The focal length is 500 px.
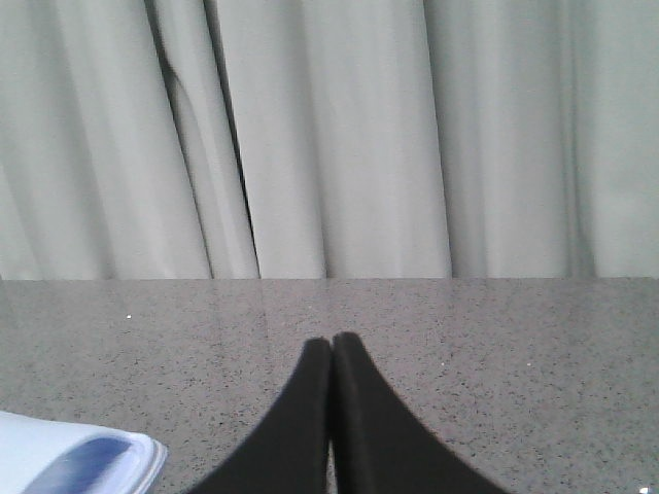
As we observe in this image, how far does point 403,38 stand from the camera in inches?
22.52

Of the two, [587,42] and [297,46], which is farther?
[297,46]

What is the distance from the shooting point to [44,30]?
693mm

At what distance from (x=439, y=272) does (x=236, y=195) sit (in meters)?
0.288

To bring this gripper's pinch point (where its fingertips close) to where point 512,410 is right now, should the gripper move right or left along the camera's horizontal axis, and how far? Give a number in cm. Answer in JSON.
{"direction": "right", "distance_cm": 13.5}

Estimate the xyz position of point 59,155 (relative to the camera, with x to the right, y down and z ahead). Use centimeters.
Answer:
(-39.3, -11.5, 73.0)

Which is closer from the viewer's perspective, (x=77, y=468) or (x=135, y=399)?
(x=77, y=468)

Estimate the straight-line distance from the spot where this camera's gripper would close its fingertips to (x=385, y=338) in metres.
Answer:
0.402

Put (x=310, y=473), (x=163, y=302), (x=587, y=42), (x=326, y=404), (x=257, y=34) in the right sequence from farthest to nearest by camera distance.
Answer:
(x=163, y=302) → (x=257, y=34) → (x=587, y=42) → (x=326, y=404) → (x=310, y=473)

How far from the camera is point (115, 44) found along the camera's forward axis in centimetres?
65.4

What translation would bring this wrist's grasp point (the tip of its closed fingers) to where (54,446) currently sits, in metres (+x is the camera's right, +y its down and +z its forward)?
(-0.144, 0.076, 0.144)

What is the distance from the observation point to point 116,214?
76.2 centimetres

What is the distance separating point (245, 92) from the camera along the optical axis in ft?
2.069

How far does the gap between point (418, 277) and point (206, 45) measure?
39.7 centimetres

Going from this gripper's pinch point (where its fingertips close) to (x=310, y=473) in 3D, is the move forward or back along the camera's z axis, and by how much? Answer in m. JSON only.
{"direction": "back", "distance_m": 0.053}

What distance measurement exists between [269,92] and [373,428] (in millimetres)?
594

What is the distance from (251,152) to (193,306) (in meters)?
0.209

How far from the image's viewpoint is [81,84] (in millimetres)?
719

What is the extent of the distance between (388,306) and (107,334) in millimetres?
323

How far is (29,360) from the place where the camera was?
1.773ft

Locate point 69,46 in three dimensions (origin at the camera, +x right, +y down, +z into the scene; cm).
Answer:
(-36.6, -26.3, 70.6)

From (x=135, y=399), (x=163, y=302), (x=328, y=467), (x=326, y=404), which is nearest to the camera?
(x=326, y=404)

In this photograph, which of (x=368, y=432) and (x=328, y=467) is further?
(x=328, y=467)

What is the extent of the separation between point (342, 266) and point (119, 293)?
311 millimetres

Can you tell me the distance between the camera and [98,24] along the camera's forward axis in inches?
25.86

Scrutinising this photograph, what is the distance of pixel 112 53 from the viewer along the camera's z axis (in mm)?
659

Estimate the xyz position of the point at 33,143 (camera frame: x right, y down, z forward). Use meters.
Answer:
(-0.425, -0.132, 0.722)
